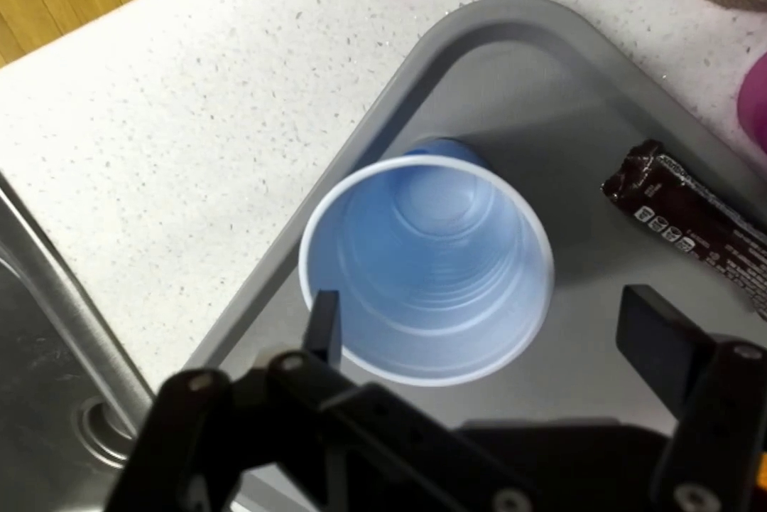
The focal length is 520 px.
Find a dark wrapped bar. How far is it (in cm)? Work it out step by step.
Location: (711, 232)
Opposite edges: (695, 258), (733, 210)
Size in pixels = sqrt((733 - 695)**2 + (258 - 210)**2) = 61 px
True size ~ 2.9 cm
Distance from the camera = focal length * true size / size in pixels = 520 * 2.9 / 61 = 24.7 cm
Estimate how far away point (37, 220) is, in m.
0.35
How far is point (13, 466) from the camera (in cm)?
68.9
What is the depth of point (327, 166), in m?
0.30
